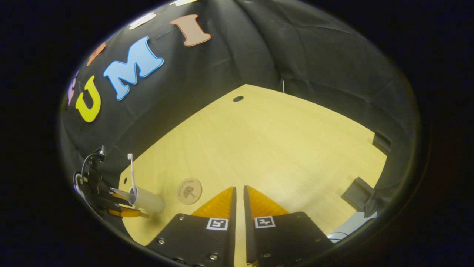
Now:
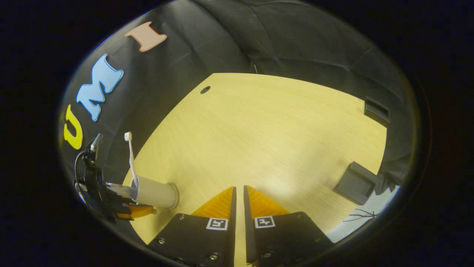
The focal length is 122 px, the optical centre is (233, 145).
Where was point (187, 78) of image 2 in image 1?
[222, 83]
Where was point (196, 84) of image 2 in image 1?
[227, 90]
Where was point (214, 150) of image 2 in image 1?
[242, 153]
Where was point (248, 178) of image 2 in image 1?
[271, 180]
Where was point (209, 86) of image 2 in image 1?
[241, 96]
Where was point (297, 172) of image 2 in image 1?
[311, 180]
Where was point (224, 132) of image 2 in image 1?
[254, 140]
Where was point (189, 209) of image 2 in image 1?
hidden
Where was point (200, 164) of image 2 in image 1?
[227, 163]
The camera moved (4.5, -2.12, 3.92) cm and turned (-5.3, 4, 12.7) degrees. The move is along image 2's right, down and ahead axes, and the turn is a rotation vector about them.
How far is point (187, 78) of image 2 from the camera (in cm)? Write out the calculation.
Same point in image 1: (222, 83)
Lens distortion: too large to triangulate
Depth by eye ≈ 53.3 cm
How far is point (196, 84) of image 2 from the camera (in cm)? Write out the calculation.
Same point in image 1: (227, 90)
Lens distortion: too large to triangulate
Depth by eye ≈ 58.5 cm
